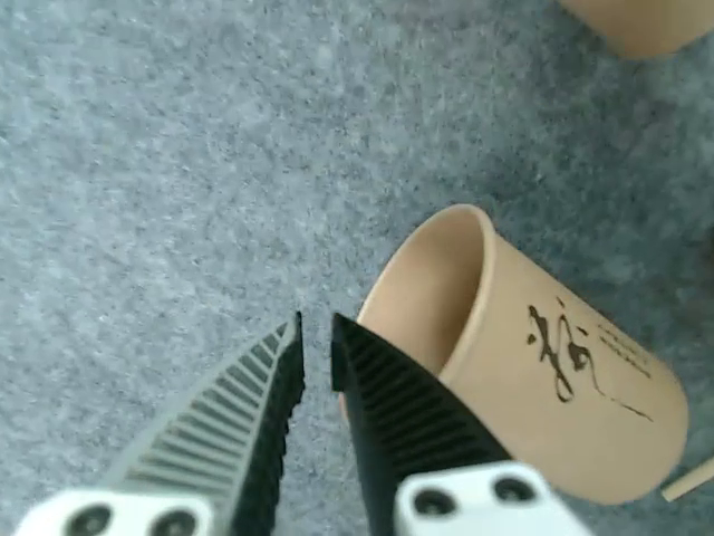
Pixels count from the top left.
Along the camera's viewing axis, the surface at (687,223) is 0.18 m out.
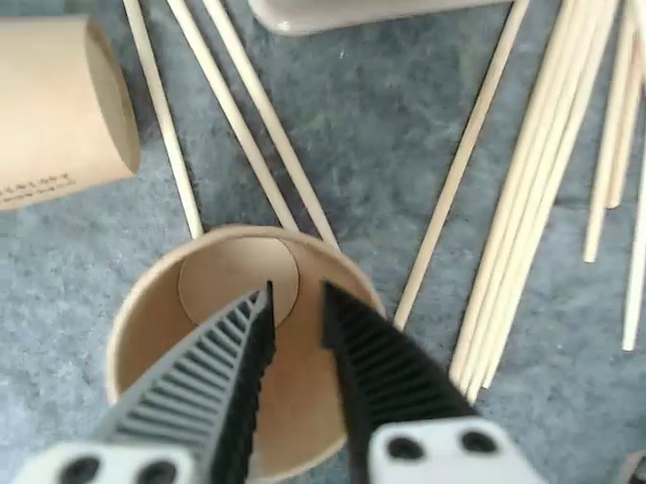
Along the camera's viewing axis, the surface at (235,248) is 0.20 m out.
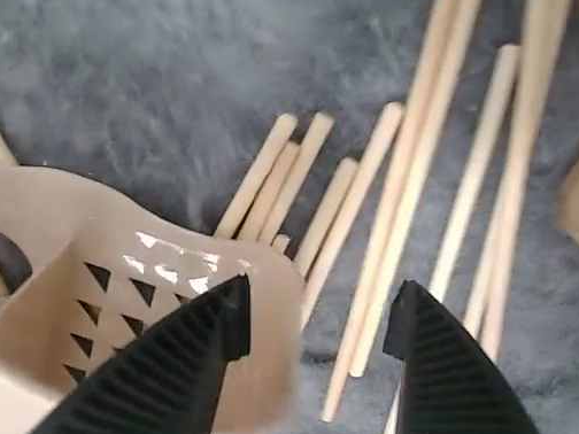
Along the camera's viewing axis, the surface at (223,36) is 0.15 m out.
